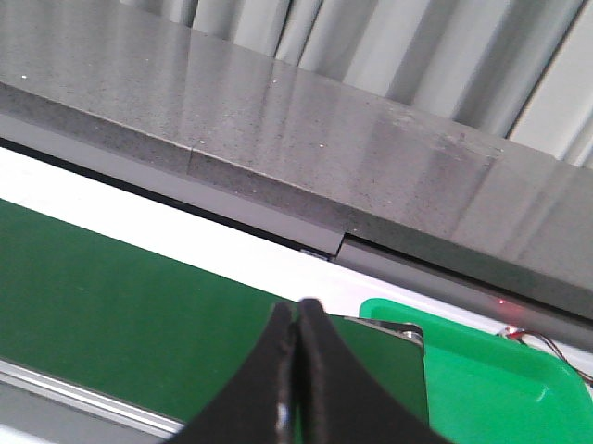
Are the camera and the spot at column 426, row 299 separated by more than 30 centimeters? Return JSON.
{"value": true}
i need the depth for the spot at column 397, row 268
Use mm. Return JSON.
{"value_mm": 598}
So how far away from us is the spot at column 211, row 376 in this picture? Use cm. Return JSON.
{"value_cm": 33.6}
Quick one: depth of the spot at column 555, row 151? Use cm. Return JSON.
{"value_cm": 102.0}
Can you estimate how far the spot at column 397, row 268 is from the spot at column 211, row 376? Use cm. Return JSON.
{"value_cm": 32.9}
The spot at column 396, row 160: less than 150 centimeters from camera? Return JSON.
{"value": true}
